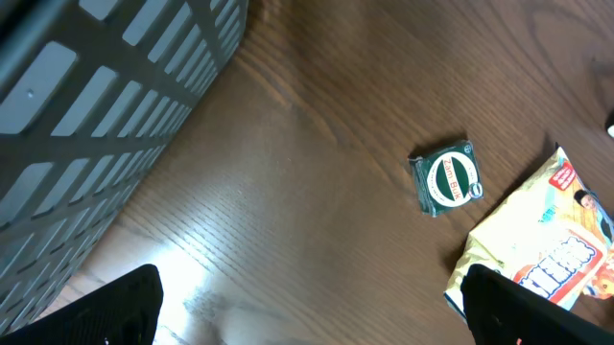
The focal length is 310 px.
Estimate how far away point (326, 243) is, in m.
0.328
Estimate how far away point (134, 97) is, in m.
0.145
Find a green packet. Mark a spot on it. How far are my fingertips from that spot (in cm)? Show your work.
Where the fingertips would meet: pixel (306, 283), depth ≈ 9.5 cm
Green packet: pixel (446, 172), depth ≈ 31.5 cm
Ahead = object depth - fingertip depth = 31.5 - 9.5 = 22.0 cm
Right of the fingertips ≈ 14.0 cm
Down from the fingertips ≈ -3.4 cm
Distance = sqrt(ahead^2 + right^2 + down^2) = sqrt(22.0^2 + 14.0^2 + (-3.4)^2) = 26.3 cm
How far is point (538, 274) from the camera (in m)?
0.323
